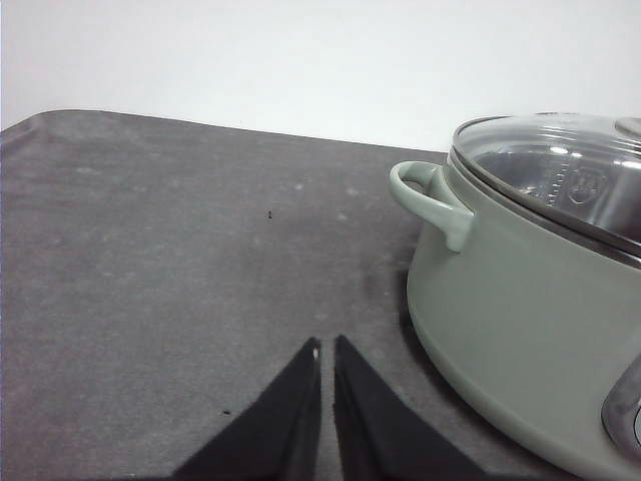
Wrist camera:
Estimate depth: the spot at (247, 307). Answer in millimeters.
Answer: 345 millimeters
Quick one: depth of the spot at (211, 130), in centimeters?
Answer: 70.3 centimeters
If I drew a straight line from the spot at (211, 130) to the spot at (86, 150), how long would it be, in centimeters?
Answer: 19.0 centimeters
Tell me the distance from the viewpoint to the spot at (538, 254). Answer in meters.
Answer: 0.209 meters
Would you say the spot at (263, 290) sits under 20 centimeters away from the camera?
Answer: no
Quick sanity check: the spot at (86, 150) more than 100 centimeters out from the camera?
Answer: no
